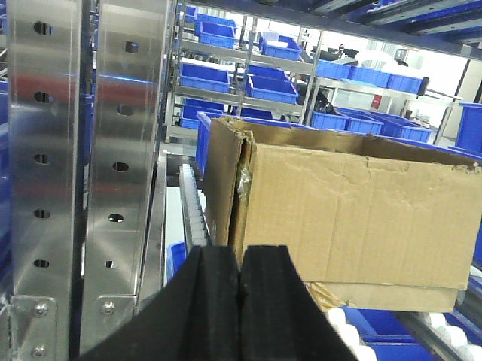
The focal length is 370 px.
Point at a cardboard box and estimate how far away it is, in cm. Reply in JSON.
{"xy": [339, 218], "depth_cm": 43.0}
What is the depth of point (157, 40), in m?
0.268
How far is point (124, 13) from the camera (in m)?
0.267
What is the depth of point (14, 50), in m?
0.250
